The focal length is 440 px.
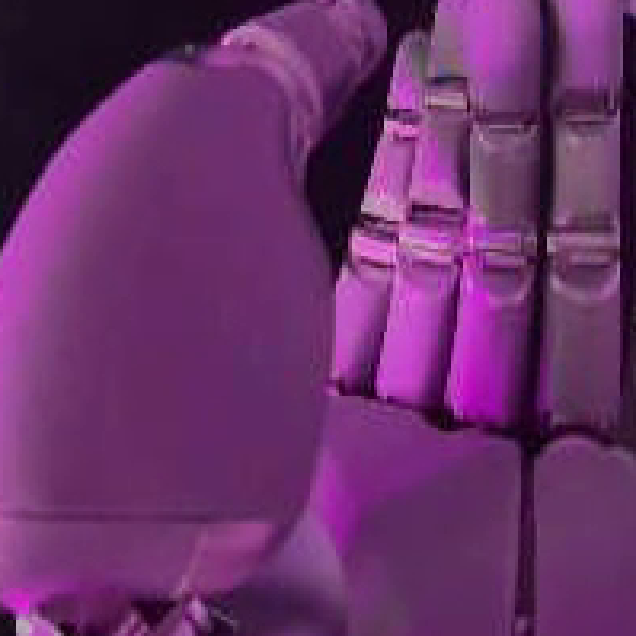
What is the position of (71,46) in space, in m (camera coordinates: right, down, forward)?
(-0.570, -0.462, 0.792)

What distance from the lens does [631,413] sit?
270 mm

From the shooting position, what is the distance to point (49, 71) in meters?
0.810

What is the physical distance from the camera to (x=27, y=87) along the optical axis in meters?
0.827

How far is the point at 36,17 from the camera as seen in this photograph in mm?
825

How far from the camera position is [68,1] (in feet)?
2.620

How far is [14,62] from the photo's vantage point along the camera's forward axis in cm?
84.1

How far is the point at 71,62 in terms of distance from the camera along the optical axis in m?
0.792

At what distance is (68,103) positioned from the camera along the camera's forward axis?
792 millimetres

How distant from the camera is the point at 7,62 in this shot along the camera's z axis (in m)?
0.848

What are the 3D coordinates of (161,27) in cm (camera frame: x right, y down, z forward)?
(-31.8, -45.1, 73.4)
